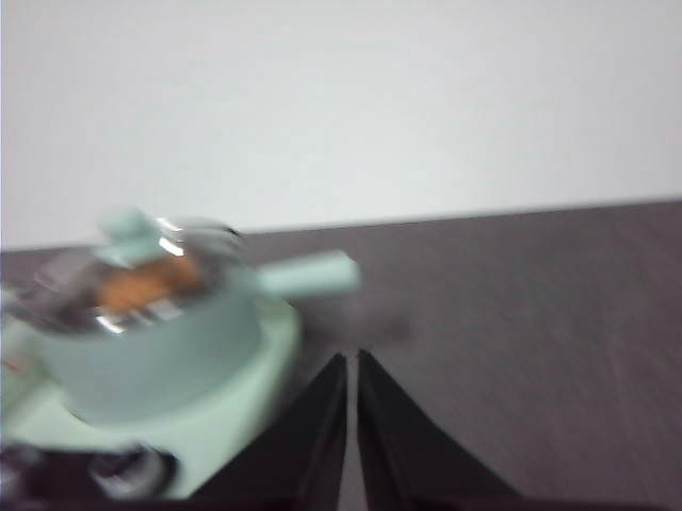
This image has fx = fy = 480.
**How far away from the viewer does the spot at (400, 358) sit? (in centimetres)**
approximately 44.2 cm

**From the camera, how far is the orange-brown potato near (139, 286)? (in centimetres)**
approximately 34.6 cm

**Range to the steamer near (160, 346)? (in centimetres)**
approximately 31.3 cm

